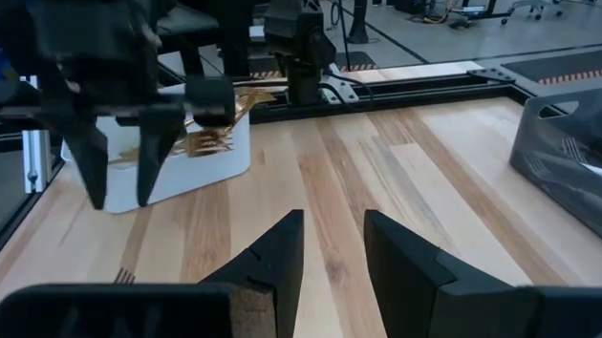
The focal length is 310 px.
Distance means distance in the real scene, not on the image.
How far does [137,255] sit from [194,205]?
7.8cm

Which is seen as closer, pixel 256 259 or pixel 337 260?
pixel 256 259

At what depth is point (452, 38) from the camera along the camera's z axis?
11.597 feet

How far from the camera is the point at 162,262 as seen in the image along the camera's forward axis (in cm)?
29.8

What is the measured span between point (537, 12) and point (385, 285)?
228.28 inches

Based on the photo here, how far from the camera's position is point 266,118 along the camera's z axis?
49.9 centimetres

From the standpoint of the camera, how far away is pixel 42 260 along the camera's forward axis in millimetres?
305

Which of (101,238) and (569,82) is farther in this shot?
(569,82)

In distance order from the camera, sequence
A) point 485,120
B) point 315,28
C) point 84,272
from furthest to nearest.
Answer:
point 485,120 → point 315,28 → point 84,272

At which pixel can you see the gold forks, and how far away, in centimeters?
(207, 140), 31.8 centimeters

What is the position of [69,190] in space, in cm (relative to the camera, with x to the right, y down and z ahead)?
(-28.9, 2.7, 38.8)

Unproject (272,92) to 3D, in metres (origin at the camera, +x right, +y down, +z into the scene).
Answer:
(-0.048, -0.133, 0.538)

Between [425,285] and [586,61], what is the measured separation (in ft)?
13.29

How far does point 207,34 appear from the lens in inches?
32.30

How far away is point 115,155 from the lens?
361 millimetres

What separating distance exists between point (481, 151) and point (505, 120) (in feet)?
0.37

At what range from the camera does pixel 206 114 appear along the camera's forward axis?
258 mm

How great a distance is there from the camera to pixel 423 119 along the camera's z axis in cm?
49.5
